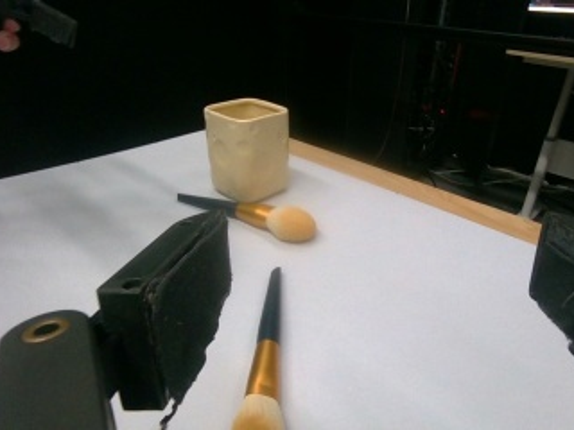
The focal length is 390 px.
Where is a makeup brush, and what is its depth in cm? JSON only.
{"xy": [287, 221], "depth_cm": 41.2}
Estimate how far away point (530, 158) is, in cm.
203.0
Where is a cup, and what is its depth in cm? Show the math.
Pixel: (237, 144)
Edges: (208, 150), (287, 150)
Span in the image = 287 - 208 = 79 px
Physical span: about 9.5 cm
Depth = focal length * physical span / span in the image = 390 * 9.5 / 79 = 46.9 cm
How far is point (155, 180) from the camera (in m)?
0.533
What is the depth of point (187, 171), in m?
0.561
